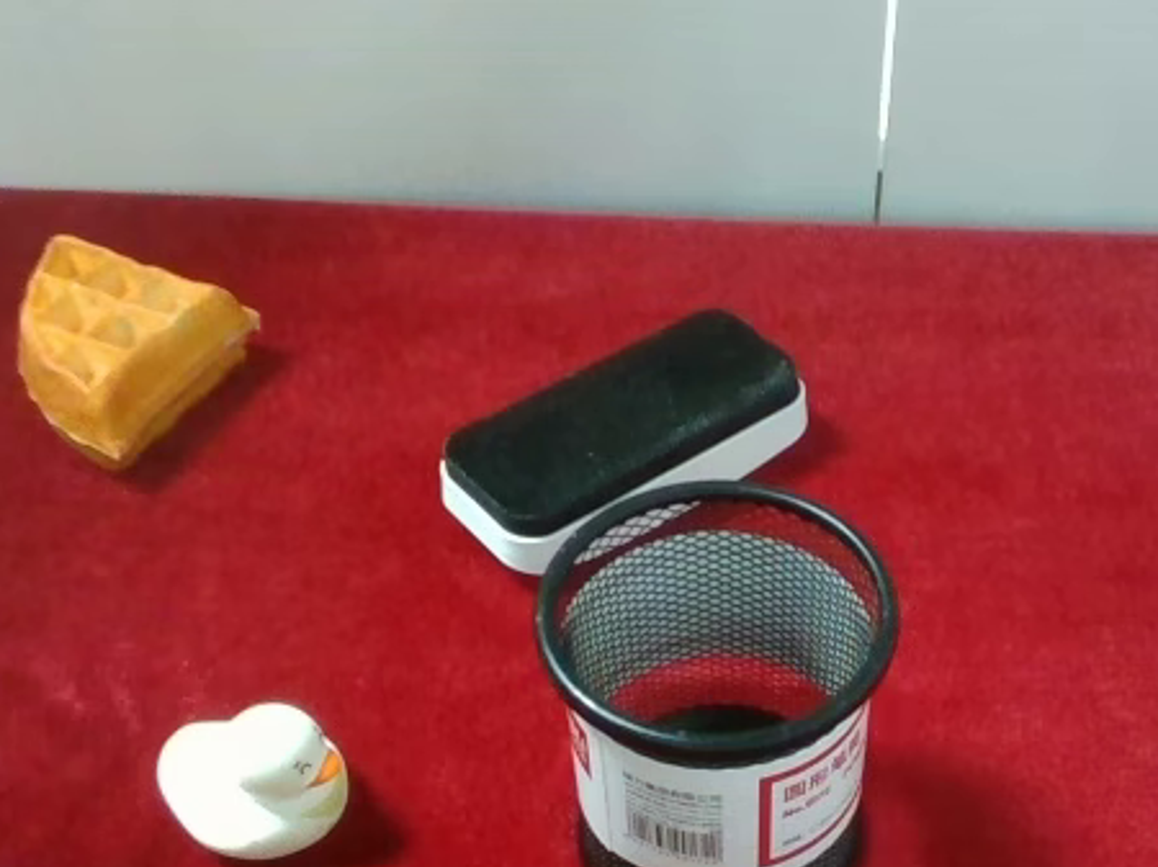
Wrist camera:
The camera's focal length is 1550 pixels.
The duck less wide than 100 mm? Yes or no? yes
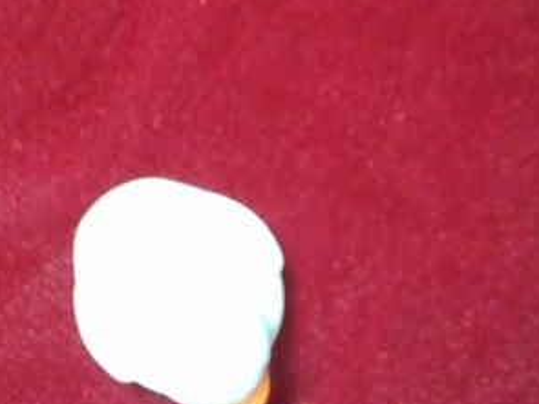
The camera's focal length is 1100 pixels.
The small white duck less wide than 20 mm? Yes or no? no
